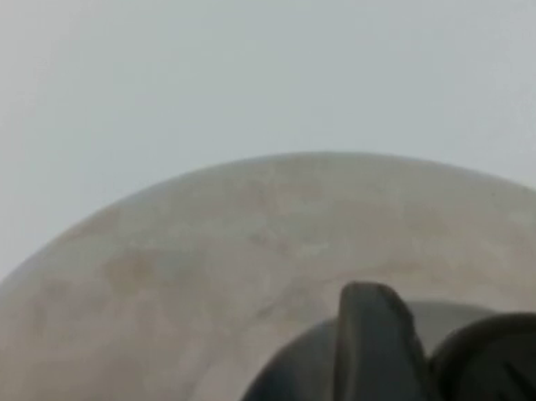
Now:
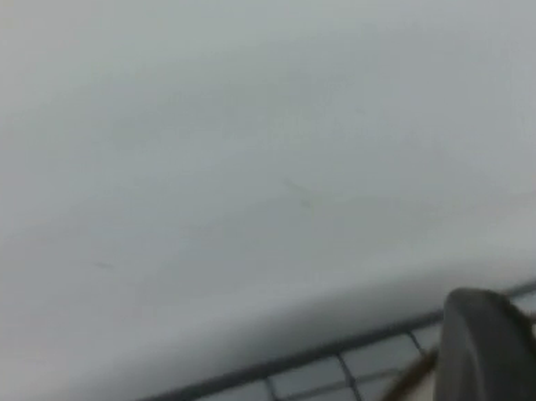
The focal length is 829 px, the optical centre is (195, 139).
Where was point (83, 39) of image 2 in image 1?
out of view
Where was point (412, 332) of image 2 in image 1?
out of view
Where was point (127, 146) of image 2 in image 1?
[416, 1]
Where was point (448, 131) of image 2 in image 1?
out of view
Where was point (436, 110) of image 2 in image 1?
out of view
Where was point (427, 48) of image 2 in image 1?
out of view
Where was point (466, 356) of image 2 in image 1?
on the gripper
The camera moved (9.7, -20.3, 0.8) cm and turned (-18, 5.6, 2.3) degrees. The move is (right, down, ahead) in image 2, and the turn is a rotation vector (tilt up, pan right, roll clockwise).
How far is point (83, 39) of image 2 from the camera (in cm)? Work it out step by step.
In image 1: out of view, so can't triangulate
Depth ≈ 33.0 cm
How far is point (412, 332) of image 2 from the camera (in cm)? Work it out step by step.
In image 1: out of view, so can't triangulate
Depth ≈ 54.6 cm
